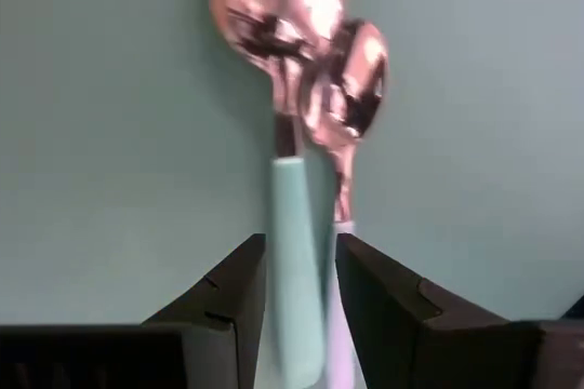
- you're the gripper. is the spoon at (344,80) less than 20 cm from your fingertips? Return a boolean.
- True
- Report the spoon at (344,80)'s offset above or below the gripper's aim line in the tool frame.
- 5.0 cm up
